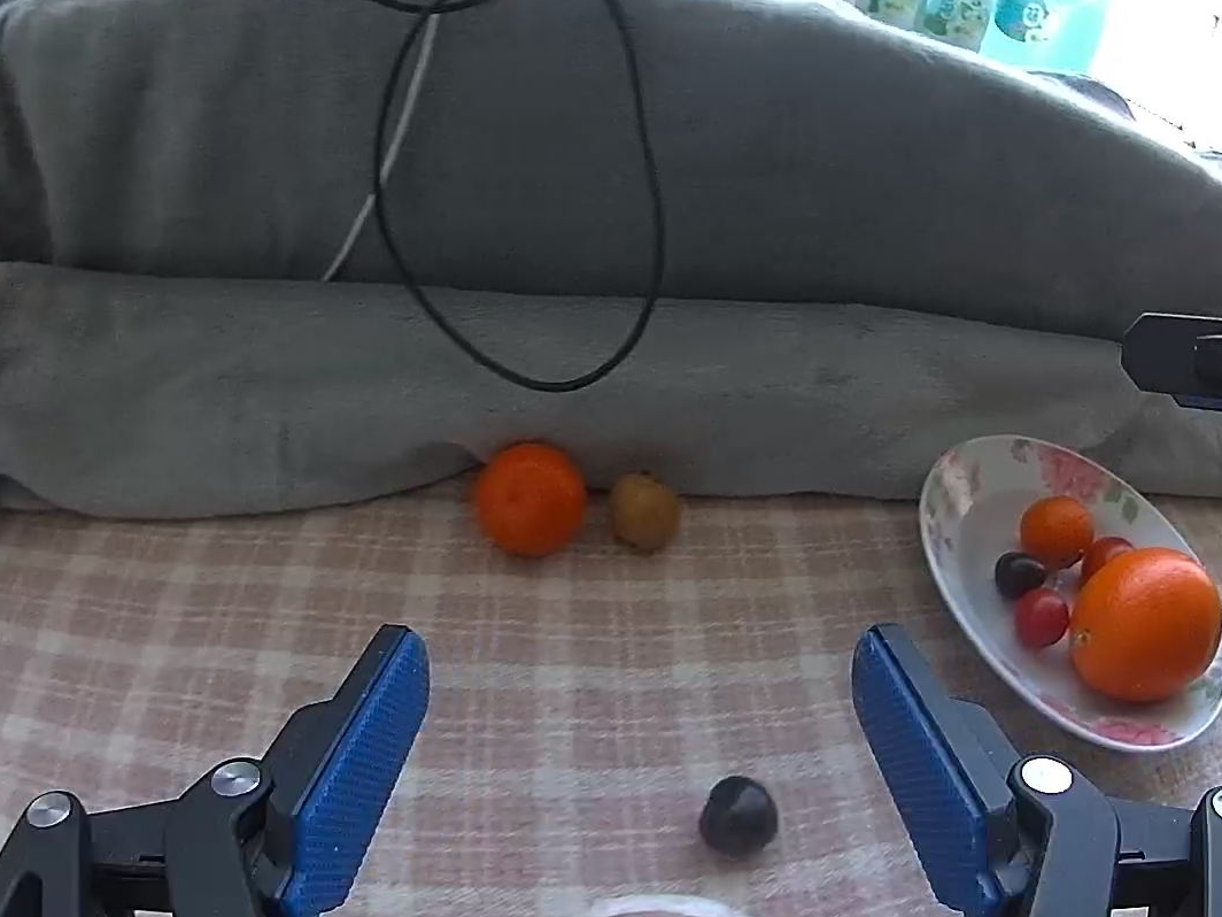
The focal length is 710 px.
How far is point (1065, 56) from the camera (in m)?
0.521
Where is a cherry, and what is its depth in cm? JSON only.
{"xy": [1018, 572], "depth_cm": 27.3}
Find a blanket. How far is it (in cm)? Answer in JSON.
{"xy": [771, 375], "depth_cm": 28.4}
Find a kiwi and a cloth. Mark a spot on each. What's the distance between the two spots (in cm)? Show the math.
Kiwi: pixel (644, 509), depth ≈ 27.0 cm
Cloth: pixel (82, 605), depth ≈ 20.3 cm
Gap across the image ≈ 21.8 cm
Depth gap = 27.0 − 20.3 = 6.7 cm
Straight-line distance = √(gap across the image² + depth gap²) = √(21.8² + 6.7²) = 22.8 cm
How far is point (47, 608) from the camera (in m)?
0.197
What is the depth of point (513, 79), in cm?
23.3
